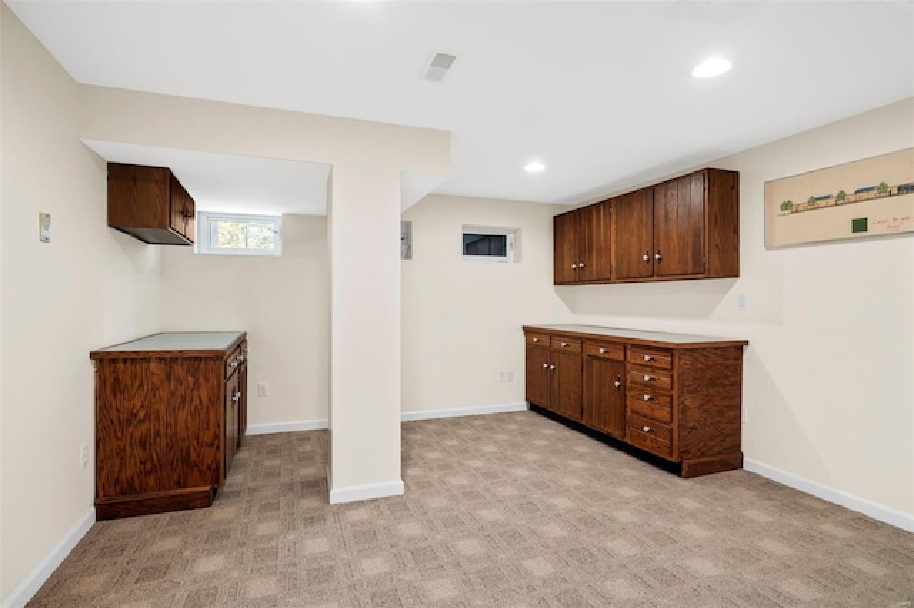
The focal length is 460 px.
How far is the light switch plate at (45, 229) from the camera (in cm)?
198.4
